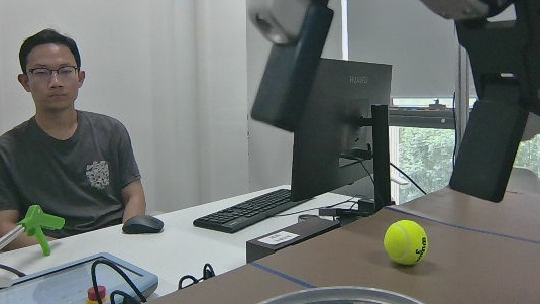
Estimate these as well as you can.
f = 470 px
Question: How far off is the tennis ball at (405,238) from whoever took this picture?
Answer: 73 centimeters

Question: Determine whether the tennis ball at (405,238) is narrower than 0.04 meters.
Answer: nope

